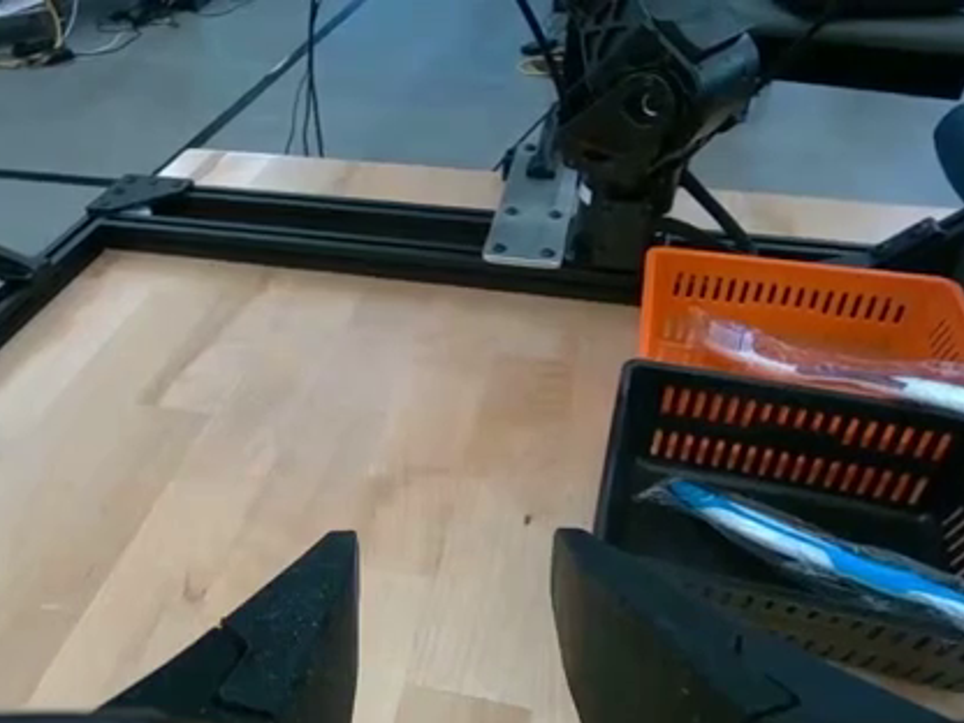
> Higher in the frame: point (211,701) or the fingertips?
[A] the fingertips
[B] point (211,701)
A
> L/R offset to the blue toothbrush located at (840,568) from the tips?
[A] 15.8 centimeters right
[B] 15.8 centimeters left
A
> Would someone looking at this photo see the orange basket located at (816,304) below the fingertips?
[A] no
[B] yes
A
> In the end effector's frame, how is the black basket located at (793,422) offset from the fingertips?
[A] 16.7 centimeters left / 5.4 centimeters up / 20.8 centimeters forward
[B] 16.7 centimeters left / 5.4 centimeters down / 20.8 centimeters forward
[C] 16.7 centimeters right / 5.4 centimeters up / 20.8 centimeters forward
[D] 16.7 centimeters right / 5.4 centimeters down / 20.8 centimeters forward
D
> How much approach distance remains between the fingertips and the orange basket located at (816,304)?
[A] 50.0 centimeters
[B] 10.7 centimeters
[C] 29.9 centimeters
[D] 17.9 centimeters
C
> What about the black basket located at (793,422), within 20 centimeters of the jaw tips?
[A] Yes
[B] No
B
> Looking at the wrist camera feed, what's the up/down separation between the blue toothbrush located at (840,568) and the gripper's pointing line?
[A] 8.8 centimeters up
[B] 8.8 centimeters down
B
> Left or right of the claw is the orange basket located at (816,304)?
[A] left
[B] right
B
